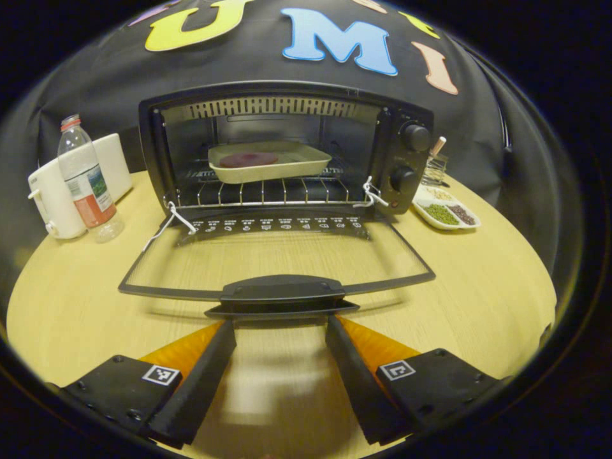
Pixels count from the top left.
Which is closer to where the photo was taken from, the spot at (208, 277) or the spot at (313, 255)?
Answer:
the spot at (208, 277)
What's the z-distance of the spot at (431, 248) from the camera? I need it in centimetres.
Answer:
25.1 centimetres
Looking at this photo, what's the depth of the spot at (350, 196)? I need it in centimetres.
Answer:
27.8 centimetres
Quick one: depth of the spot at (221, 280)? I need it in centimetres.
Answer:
18.0 centimetres
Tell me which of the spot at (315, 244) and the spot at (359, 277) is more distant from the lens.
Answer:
the spot at (315, 244)
